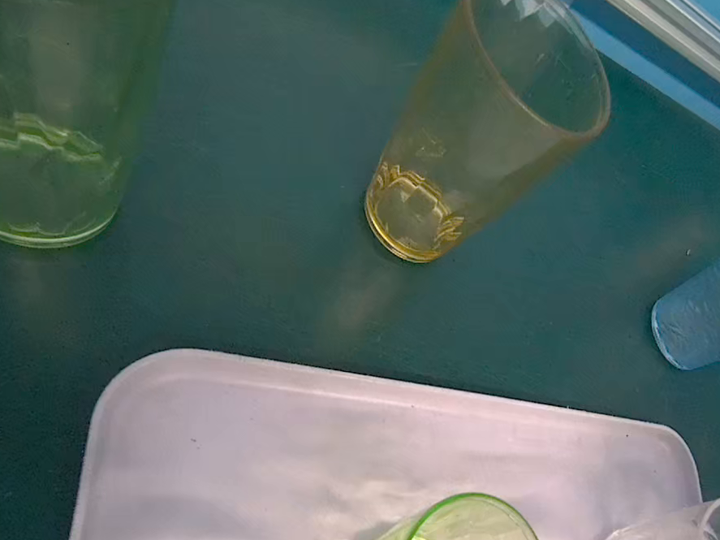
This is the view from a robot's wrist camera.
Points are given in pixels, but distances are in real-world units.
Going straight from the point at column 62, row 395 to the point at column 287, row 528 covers 4.0 inches.
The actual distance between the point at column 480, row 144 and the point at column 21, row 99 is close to 6.0 inches.
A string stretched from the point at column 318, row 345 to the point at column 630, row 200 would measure 12.6 inches.
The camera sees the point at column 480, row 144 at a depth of 9.6 inches.
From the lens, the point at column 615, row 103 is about 19.8 inches away.
